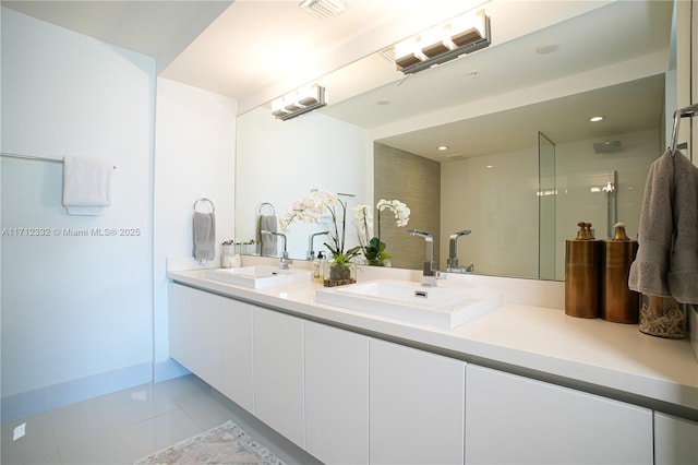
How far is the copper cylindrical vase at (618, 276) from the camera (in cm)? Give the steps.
Opposite edges: (620, 240), (620, 323)
True span ≈ 25.6 cm
Apparent span = 323 - 240 = 83 px
Focal length ≈ 340 px
Distance = focal length * true span / apparent span = 340 * 25.6 / 83 = 104.9 cm
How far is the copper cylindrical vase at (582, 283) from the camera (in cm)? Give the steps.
Opposite edges: (583, 239), (581, 318)
True span ≈ 25.9 cm
Apparent span = sqrt((583 - 581)^2 + (318 - 239)^2) = 79 px
Distance = focal length * true span / apparent span = 340 * 25.9 / 79 = 111.5 cm
